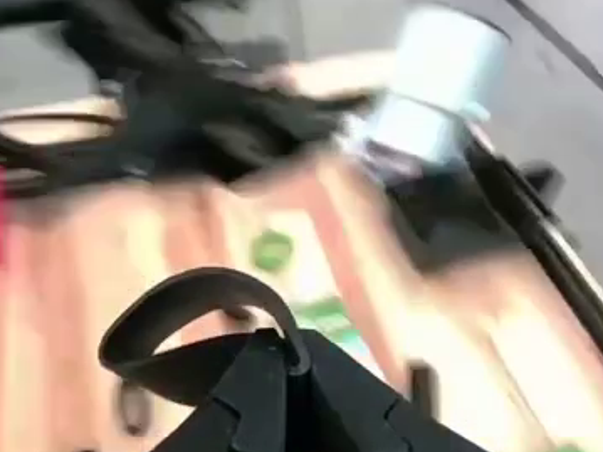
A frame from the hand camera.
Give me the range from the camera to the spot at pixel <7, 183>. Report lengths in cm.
Somewhere near 64.1 cm.
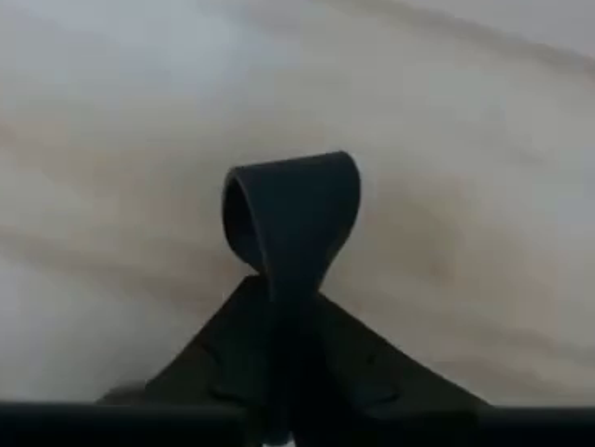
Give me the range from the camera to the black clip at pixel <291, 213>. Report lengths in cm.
Somewhere near 10.0 cm.
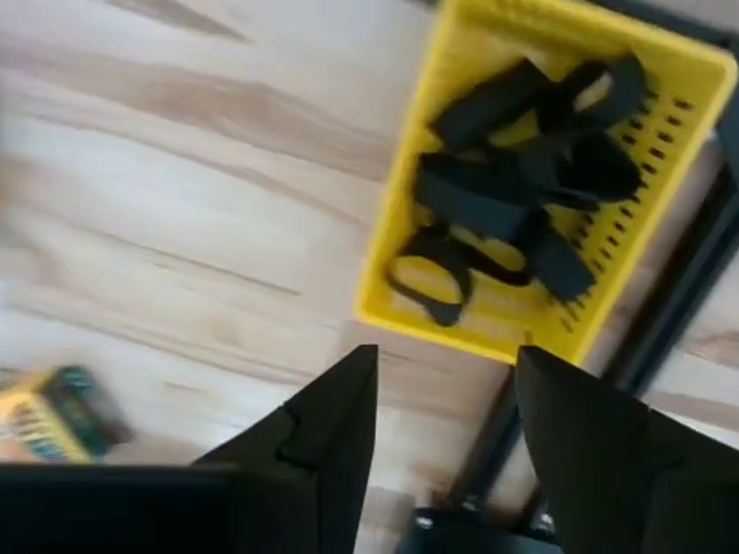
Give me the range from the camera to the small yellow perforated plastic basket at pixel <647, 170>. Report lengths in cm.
Somewhere near 21.2 cm.
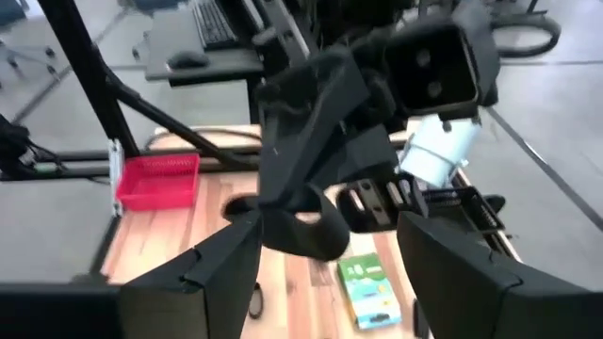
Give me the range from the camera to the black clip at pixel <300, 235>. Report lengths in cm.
Somewhere near 12.1 cm.
